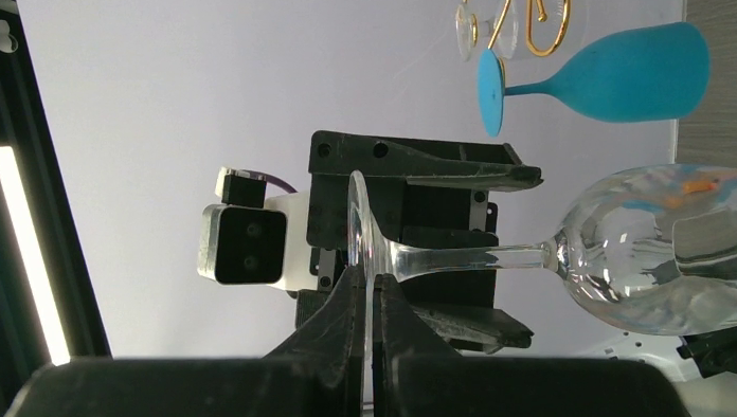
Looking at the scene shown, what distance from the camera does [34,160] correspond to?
215.1 cm

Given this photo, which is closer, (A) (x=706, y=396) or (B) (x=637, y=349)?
(B) (x=637, y=349)

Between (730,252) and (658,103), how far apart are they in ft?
0.857

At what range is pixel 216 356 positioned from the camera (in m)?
0.789

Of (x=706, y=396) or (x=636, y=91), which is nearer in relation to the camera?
(x=636, y=91)

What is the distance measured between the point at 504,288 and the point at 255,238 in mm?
610

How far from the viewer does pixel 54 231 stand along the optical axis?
225.6 cm

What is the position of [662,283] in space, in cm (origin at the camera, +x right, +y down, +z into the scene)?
(10.3, 2.6, 15.6)

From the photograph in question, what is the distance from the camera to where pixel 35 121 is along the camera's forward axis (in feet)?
7.083

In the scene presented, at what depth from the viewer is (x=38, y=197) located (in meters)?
2.175

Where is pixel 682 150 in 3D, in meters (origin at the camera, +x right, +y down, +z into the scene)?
(0.448, -0.082, 0.639)

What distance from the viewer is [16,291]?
6.699ft

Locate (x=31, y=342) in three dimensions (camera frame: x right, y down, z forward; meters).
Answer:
(-1.548, 0.616, 2.099)

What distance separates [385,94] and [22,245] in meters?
2.116

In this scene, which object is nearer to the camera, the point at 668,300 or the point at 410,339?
the point at 410,339

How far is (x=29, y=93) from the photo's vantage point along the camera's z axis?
83.84 inches

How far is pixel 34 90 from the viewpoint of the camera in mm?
2168

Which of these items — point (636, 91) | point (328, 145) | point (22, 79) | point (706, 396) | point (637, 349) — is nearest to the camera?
point (328, 145)

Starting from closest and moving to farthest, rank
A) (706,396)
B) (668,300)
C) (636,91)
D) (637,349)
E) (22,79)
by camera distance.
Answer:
(668,300), (636,91), (637,349), (706,396), (22,79)

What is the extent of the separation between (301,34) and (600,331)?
2.323ft

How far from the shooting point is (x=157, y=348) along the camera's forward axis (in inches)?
30.85

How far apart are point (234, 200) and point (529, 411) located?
0.234 m

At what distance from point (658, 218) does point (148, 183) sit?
0.722 metres
